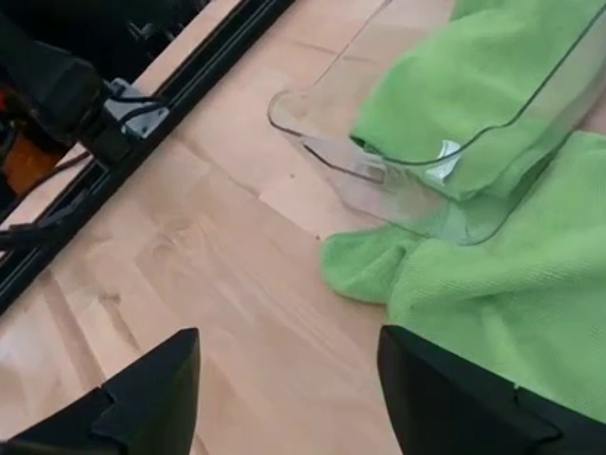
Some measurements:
Operator: what's the in-plane offset to the lime green microfiber towel seen at (455, 95) from the tool tip's line
Report lengths in cm. No need to be exact.
Robot: Right: 15 centimetres; up: 5 centimetres.
